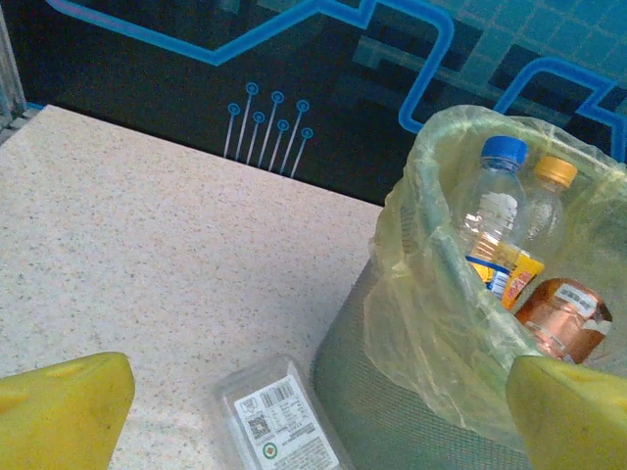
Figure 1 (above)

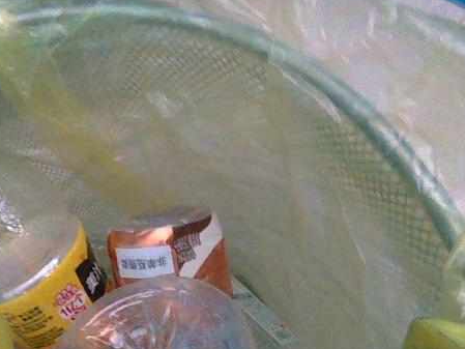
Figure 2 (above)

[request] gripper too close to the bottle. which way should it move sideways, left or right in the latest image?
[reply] right
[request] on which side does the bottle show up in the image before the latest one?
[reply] right
